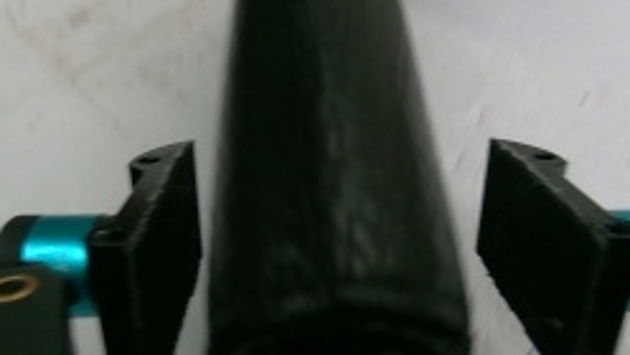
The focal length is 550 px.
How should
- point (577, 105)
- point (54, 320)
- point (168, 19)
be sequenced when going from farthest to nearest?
point (168, 19) > point (577, 105) > point (54, 320)

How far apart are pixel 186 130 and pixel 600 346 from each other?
0.449 feet

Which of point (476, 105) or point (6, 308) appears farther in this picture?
point (476, 105)

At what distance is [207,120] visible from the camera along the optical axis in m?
0.18

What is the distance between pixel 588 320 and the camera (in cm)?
7.9

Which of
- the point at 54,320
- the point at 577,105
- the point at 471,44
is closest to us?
the point at 54,320

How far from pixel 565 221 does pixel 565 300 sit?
1.2cm

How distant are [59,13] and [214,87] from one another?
0.301 feet

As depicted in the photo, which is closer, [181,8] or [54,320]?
[54,320]

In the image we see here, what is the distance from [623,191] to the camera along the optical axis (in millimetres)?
150

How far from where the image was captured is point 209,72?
198 millimetres

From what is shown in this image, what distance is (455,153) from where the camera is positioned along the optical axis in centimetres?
16.4

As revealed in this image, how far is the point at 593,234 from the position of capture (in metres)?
0.08

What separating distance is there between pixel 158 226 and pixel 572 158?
0.12 meters

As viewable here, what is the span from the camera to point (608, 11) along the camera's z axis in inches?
7.81

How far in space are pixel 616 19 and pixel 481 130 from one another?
72 millimetres

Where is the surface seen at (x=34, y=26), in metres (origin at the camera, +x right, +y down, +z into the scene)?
(-0.117, -0.063, 0.229)

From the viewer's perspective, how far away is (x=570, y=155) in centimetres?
15.9

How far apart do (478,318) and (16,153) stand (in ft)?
0.50

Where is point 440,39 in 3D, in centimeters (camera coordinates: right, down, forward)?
(4.4, -4.8, 19.7)

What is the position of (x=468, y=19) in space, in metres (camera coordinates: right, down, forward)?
(0.055, -0.057, 0.203)

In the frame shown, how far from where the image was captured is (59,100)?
197 mm
